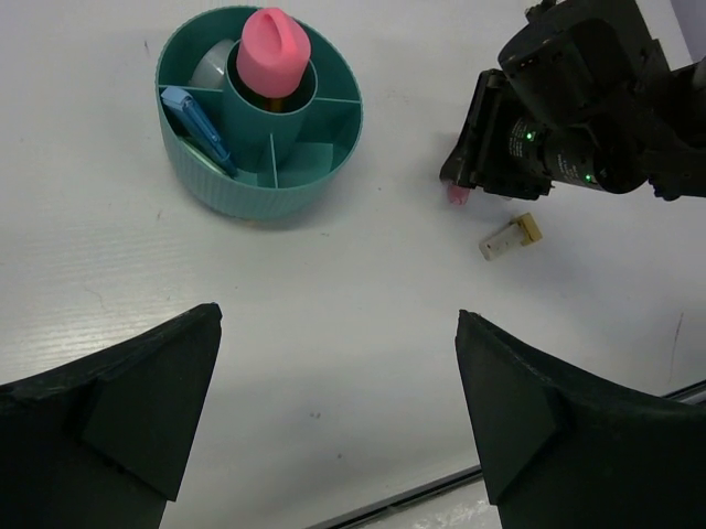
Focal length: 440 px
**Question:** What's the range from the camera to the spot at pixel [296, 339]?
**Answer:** approx. 37.3 centimetres

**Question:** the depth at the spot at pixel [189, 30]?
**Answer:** approx. 30.6 centimetres

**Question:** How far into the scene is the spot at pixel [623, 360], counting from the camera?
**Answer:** approx. 49.6 centimetres

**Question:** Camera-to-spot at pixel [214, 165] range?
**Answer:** approx. 33.4 centimetres

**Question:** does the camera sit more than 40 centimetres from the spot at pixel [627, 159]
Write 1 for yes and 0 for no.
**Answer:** 0

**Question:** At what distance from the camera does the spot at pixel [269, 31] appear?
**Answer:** approx. 25.3 centimetres

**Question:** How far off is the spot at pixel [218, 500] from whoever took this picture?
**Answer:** approx. 32.6 centimetres

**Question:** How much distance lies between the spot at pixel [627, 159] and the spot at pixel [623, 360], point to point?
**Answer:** approx. 31.8 centimetres

